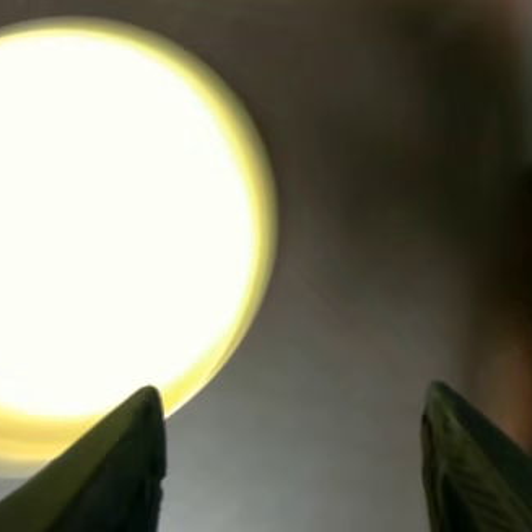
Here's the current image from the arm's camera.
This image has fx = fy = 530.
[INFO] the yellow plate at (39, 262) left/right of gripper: left
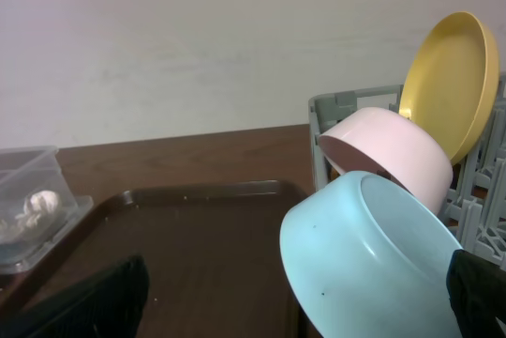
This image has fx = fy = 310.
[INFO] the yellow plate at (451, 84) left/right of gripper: right
